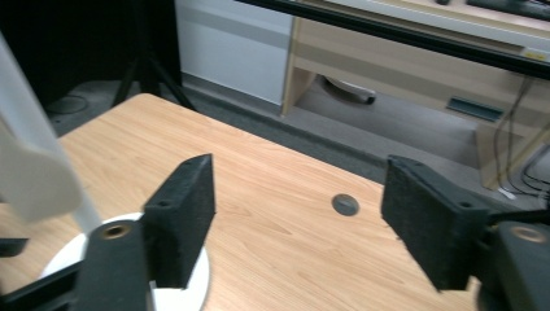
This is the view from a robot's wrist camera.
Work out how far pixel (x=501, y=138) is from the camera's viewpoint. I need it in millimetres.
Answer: It's roughly 1367 millimetres from the lens.
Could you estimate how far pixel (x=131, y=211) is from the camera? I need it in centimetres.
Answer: Roughly 44.6 centimetres from the viewpoint.
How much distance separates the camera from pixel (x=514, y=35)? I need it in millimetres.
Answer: Roughly 1008 millimetres.
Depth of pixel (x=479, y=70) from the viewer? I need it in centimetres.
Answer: About 118.0 centimetres from the camera.
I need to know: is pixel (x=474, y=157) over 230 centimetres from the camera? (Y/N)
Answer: N
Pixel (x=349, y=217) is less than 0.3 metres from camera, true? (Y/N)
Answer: N
